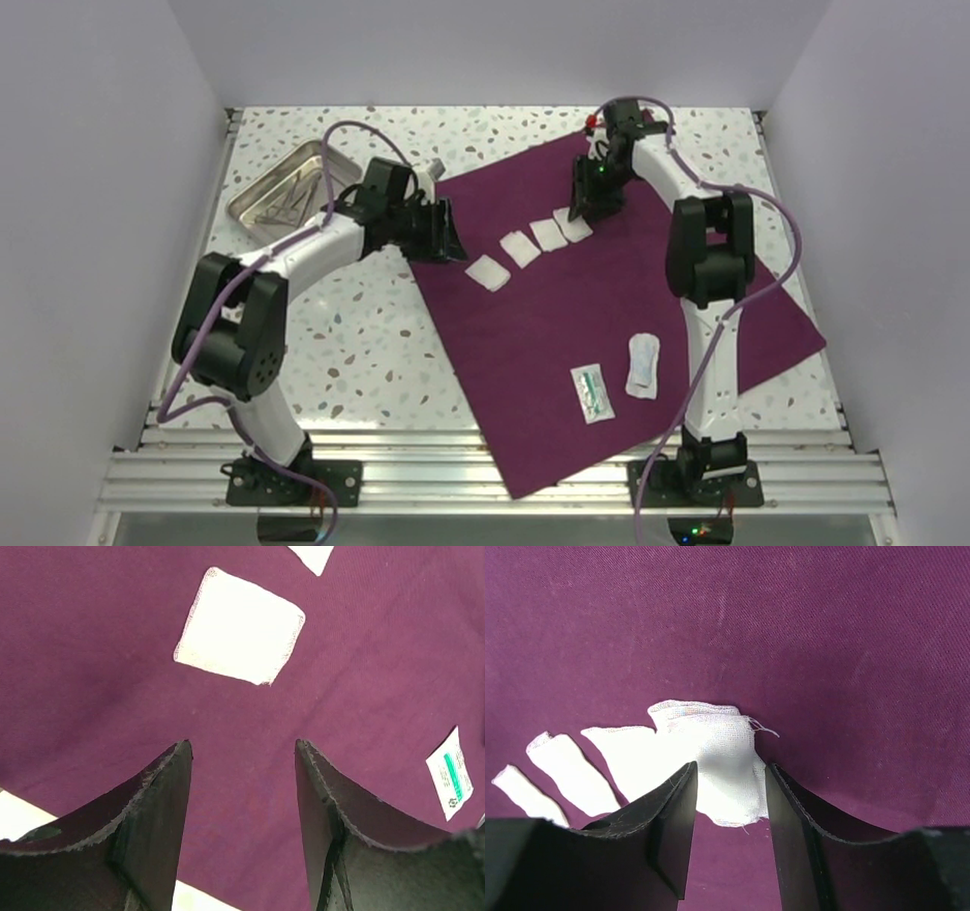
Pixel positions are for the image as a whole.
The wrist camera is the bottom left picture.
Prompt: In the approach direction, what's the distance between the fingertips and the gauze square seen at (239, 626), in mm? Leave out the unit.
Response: 87

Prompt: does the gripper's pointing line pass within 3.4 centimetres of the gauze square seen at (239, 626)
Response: yes

